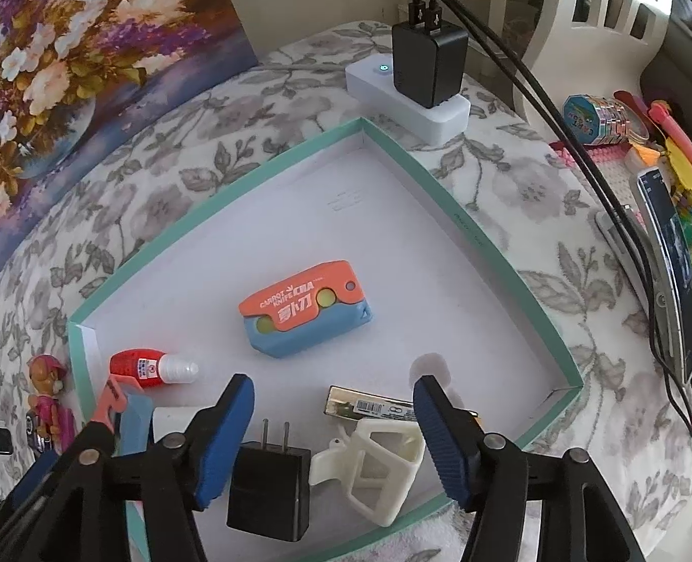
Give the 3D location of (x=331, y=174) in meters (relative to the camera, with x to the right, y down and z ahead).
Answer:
(-0.010, -0.080, 0.223)

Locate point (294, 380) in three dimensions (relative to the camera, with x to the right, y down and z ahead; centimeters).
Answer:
(-3.0, 5.8, 17.4)

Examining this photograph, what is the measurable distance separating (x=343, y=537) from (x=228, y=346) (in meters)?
0.141

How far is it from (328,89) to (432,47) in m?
0.145

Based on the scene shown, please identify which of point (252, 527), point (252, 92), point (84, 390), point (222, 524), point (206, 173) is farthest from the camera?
point (252, 92)

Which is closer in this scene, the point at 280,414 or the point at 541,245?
the point at 280,414

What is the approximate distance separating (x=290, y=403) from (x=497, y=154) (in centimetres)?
24.4

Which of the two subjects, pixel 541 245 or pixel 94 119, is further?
pixel 94 119

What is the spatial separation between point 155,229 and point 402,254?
208 mm

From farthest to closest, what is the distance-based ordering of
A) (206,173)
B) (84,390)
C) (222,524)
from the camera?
(206,173)
(84,390)
(222,524)

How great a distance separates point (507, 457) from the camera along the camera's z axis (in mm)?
62

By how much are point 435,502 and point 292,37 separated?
51.6cm

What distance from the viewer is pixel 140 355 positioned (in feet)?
0.562

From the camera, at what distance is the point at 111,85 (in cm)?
23.5

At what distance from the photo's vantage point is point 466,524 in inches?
5.15

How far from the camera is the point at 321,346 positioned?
18.0 cm

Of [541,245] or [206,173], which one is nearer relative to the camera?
[541,245]

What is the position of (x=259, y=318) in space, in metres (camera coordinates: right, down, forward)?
(-0.049, 0.021, 0.169)

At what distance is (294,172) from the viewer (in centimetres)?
21.8

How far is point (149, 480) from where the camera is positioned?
49mm

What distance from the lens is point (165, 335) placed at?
19.4cm

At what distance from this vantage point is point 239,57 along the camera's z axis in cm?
29.3

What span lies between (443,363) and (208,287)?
162 mm
